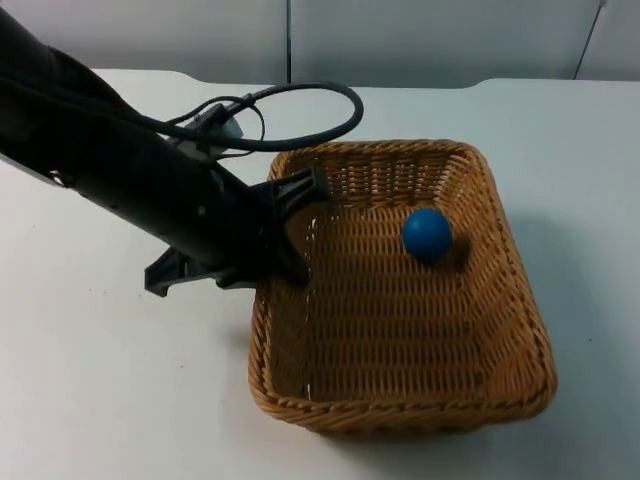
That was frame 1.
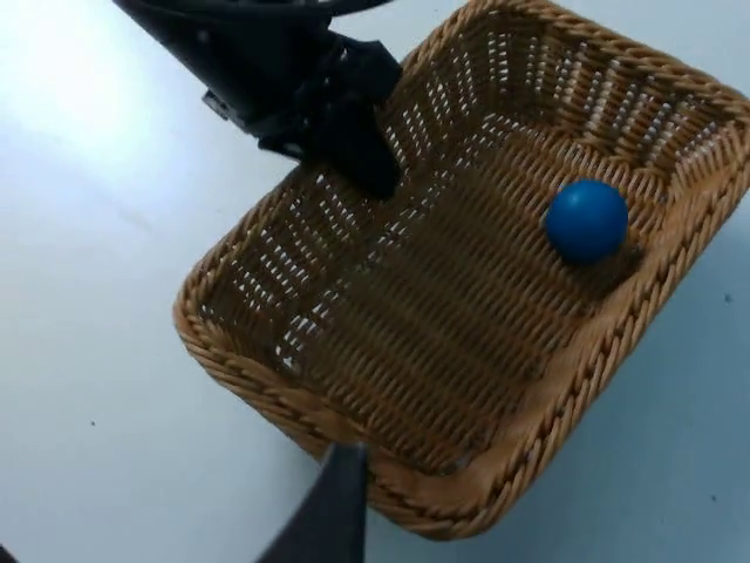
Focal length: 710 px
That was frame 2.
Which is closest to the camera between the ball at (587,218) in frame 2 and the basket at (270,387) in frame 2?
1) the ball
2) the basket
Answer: 2) the basket
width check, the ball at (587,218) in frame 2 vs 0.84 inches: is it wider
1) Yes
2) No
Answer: 1) Yes
